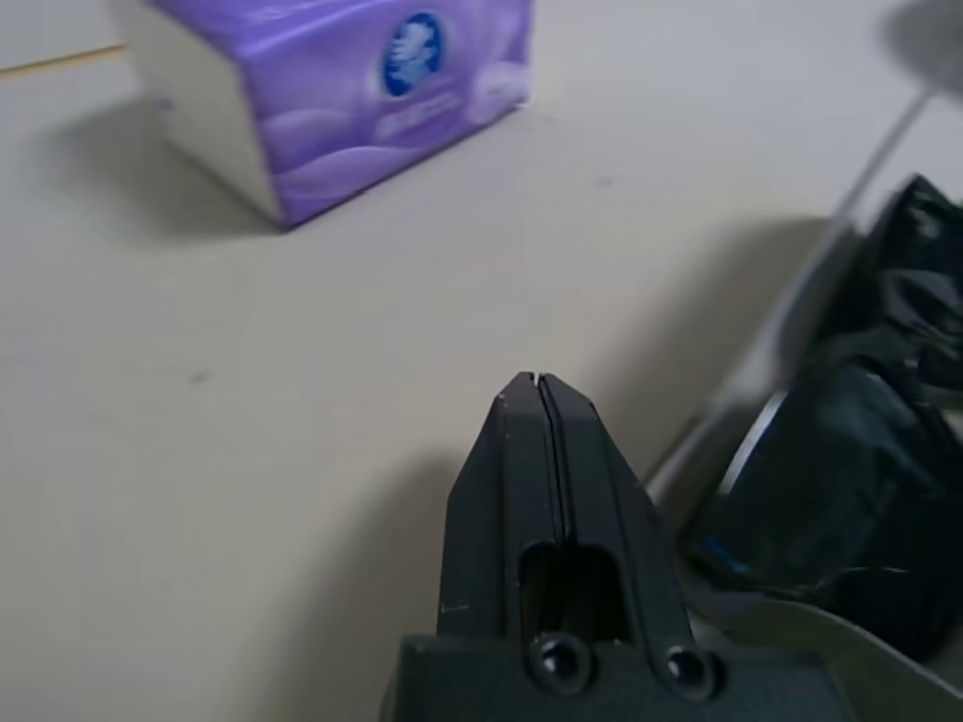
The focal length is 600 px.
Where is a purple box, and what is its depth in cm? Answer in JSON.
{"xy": [361, 98], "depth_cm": 19.0}
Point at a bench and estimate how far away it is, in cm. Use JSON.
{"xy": [345, 345], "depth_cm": 17.4}
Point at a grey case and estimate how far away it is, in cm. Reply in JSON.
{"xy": [707, 452], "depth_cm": 14.9}
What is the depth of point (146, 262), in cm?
19.9
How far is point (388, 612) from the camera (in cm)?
12.7
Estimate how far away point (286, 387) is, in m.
0.17
